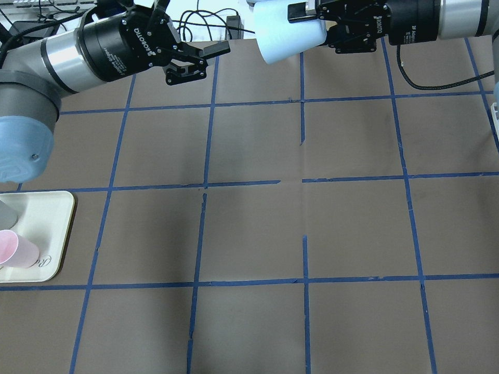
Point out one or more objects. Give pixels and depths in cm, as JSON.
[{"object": "cream plastic tray", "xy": [45, 216], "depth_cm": 87.6}, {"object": "pink plastic cup", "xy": [2, 247], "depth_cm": 81.2}]
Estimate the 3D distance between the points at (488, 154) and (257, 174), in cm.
56.7
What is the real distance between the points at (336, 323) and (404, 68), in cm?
68.7
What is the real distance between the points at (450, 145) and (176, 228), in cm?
69.5
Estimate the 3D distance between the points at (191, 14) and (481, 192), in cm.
105.5
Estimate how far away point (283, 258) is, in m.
0.808
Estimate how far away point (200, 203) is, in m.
0.874
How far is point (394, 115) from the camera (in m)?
0.948
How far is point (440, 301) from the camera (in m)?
0.753
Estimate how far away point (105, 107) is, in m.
1.011
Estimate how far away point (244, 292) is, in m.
0.781
